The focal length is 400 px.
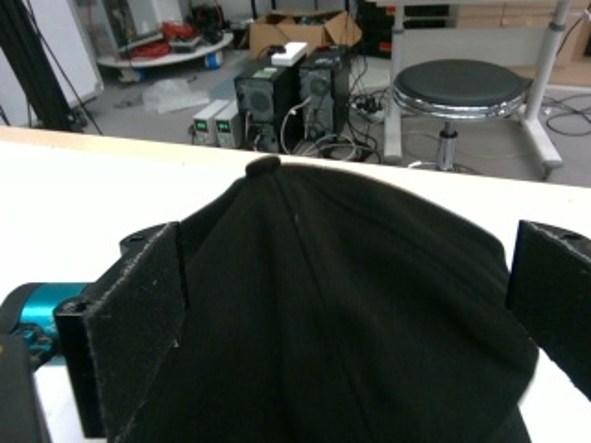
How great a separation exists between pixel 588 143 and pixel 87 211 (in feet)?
6.443

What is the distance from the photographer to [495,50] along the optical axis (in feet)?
5.335

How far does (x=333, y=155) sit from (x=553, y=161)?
84.9cm

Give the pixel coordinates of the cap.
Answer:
[338, 296]

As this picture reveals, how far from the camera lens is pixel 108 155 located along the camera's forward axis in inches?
19.20

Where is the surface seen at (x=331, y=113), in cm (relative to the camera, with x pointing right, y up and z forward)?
(15.8, 47.1, 174.6)

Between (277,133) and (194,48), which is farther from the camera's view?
(194,48)

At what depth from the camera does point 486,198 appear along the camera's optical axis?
14.91 inches

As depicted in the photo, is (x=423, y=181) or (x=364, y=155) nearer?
(x=423, y=181)

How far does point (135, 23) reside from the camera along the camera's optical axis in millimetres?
2934

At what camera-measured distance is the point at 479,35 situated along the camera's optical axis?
5.268 ft

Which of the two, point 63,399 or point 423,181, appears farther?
point 423,181

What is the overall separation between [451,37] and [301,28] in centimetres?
110.3

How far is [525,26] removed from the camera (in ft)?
5.104

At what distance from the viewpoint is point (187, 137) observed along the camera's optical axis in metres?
2.068

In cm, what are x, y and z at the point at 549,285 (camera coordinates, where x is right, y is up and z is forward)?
(5.3, -1.3, 8.3)

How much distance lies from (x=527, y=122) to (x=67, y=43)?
2391 mm

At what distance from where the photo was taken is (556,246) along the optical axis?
0.081 metres
